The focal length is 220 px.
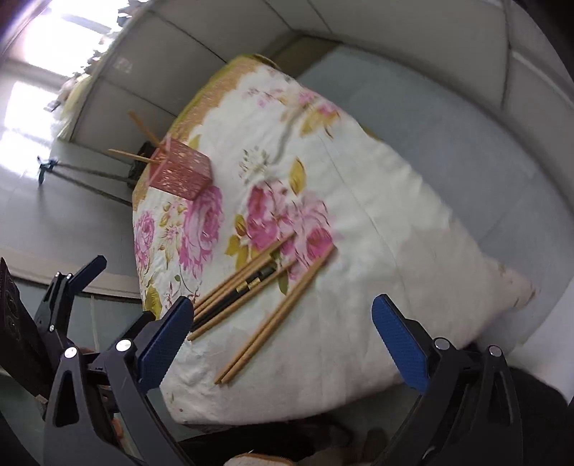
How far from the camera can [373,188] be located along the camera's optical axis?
20.2 centimetres

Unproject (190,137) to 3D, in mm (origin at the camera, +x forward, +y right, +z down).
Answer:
(489, -237, -253)

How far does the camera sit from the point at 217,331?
28.9 centimetres

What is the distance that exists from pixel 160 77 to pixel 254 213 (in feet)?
3.55

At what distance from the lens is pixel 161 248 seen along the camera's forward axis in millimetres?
450

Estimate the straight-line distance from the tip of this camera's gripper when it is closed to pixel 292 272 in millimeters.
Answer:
111

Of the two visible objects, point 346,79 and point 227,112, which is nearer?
point 227,112

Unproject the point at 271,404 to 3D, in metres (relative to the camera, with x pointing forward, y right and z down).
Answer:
(0.212, -0.014, 0.202)

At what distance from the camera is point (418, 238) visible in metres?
0.17

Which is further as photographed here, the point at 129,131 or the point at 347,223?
the point at 129,131

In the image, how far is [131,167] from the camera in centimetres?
100.4

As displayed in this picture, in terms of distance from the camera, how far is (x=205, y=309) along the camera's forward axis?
0.31m

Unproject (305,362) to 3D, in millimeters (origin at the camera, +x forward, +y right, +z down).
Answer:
(204, 23, 132)

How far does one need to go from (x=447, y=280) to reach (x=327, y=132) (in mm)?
214

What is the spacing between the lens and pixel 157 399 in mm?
416

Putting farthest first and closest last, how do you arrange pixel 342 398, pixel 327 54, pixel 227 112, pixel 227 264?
pixel 327 54, pixel 227 112, pixel 227 264, pixel 342 398

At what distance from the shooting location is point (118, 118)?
811 mm

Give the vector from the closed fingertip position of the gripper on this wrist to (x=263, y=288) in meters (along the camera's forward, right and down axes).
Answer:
(0.129, -0.024, 0.024)

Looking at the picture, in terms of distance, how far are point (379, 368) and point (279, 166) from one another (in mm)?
263

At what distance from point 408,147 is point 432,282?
0.48 meters

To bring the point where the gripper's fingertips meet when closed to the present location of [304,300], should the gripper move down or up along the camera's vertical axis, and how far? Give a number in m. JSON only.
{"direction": "down", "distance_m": 0.030}

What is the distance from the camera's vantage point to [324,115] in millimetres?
259

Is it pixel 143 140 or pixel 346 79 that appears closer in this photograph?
pixel 346 79

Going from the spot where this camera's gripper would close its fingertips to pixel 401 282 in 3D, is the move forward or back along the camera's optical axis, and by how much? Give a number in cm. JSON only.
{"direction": "forward", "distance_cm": 3.8}

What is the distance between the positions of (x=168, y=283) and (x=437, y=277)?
0.44m

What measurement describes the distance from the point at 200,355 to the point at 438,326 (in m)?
0.33

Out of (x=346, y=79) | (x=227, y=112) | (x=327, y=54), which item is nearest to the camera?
(x=227, y=112)
